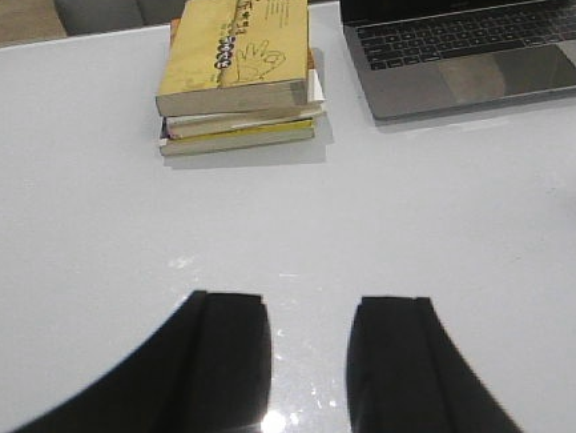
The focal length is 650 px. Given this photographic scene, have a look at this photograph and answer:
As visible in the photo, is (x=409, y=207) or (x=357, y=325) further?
(x=409, y=207)

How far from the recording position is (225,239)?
554 mm

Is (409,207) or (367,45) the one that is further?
(367,45)

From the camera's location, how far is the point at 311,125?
63.7cm

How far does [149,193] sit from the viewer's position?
0.610 m

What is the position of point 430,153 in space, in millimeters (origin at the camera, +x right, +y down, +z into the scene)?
(133, -59, 605)

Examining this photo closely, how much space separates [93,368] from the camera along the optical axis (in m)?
0.473

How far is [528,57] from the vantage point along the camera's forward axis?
0.693 meters

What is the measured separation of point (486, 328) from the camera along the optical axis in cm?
45.7

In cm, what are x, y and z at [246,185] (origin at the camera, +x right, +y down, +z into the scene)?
(-3.8, -2.8, 60.2)

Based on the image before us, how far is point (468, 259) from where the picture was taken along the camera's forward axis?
0.505 meters

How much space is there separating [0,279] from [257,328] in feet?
1.649

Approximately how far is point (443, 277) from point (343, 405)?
0.131 metres

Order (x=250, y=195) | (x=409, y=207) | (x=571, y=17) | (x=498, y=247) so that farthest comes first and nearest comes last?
(x=571, y=17) → (x=250, y=195) → (x=409, y=207) → (x=498, y=247)

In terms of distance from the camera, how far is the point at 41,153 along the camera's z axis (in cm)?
67.7

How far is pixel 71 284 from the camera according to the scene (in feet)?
1.759

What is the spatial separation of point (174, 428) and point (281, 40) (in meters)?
0.614

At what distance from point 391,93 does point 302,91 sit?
4.41 inches

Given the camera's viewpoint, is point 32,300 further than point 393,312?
Yes

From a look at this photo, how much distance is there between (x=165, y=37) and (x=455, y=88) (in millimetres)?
387

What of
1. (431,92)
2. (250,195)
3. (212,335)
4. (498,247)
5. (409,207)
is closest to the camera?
(212,335)

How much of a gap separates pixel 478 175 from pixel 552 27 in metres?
0.276

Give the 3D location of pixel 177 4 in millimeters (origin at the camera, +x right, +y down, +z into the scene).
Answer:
(-187, -358, 1102)
